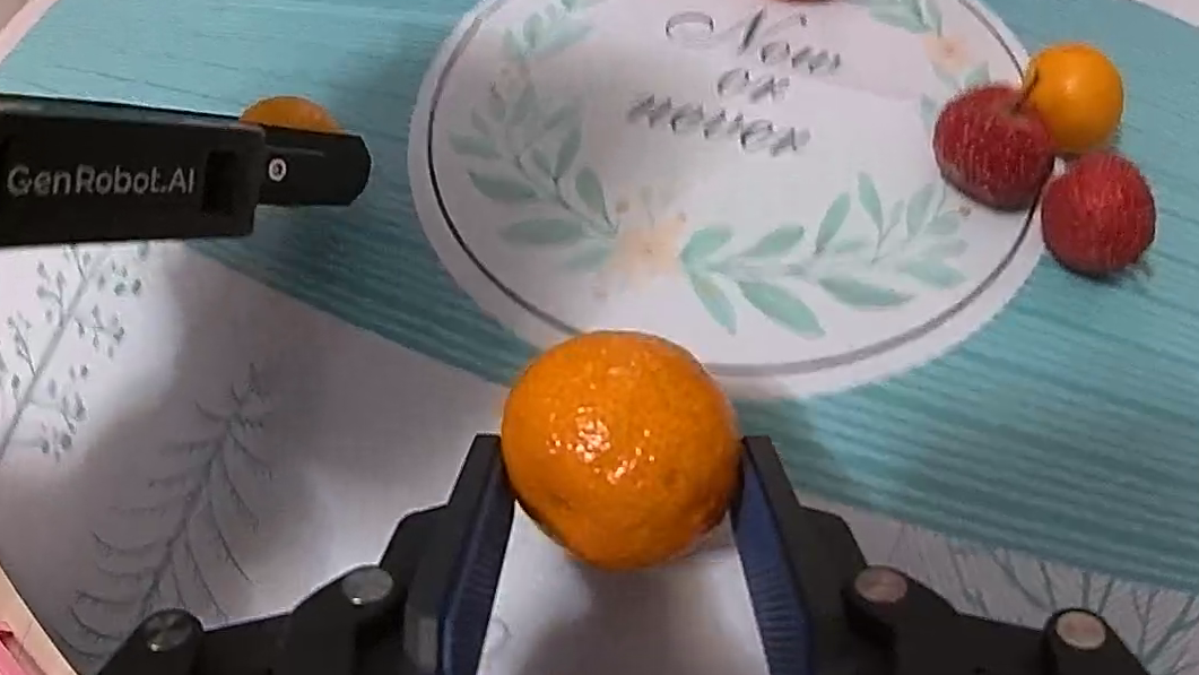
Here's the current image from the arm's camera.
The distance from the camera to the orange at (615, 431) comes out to 0.100m.
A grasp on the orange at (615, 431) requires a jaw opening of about 0.037m.
